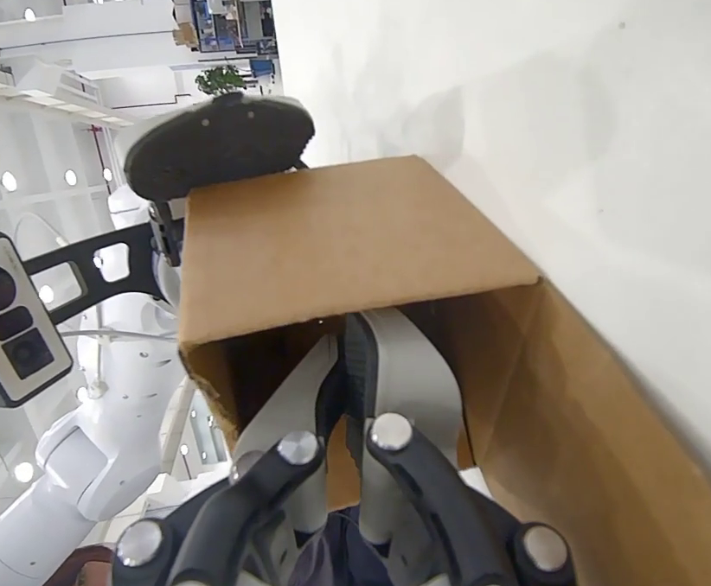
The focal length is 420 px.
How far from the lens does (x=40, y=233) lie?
5515 millimetres

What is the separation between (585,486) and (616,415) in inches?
0.85

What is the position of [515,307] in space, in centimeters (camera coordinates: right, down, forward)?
(4.0, 0.4, 10.2)

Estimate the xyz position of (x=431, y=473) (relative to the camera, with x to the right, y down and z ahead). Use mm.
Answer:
(14, 34, 74)

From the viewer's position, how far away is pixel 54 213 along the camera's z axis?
5871mm

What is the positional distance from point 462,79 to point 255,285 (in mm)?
78

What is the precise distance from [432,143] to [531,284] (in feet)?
0.214

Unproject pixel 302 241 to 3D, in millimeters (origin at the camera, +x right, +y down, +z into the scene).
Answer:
(-14, -13, 108)

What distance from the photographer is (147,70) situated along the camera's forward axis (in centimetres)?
581.4

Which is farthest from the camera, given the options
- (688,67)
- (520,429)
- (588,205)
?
(520,429)

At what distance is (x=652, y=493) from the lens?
2.56 inches

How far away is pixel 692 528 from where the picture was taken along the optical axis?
5.8cm

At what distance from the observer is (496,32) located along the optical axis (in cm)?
9.6

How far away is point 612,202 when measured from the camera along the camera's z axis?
6.9 cm

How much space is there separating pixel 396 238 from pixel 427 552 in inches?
2.77

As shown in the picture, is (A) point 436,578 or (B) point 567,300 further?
(B) point 567,300

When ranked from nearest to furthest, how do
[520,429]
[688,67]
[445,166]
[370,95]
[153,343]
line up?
[688,67]
[520,429]
[445,166]
[370,95]
[153,343]

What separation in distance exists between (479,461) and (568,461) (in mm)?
49

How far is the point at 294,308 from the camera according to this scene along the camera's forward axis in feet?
0.290

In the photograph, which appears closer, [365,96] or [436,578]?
[436,578]

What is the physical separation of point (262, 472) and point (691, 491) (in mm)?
74

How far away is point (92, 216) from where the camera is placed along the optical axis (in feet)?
21.914

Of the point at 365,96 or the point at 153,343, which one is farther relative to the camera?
the point at 153,343
